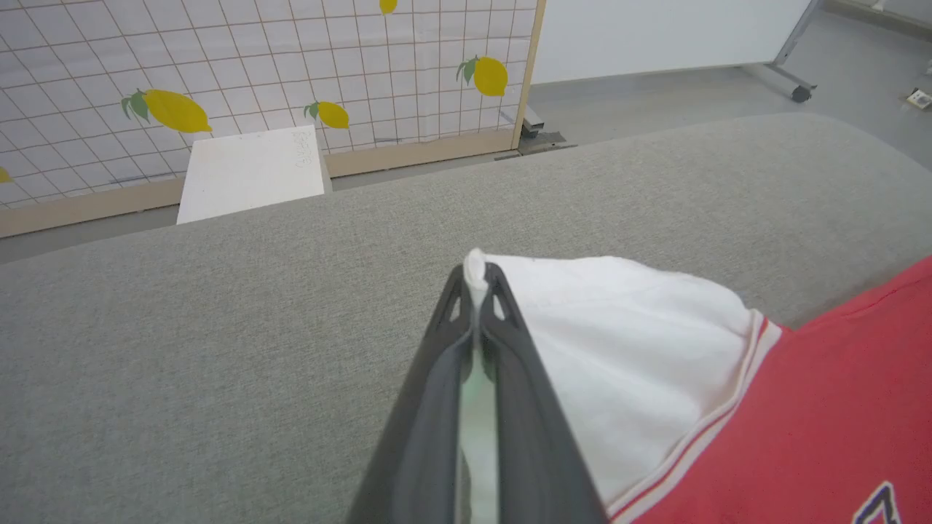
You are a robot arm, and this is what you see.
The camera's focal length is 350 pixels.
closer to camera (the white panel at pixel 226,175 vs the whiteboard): The white panel.
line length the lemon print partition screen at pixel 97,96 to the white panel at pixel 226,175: 22.3 cm.
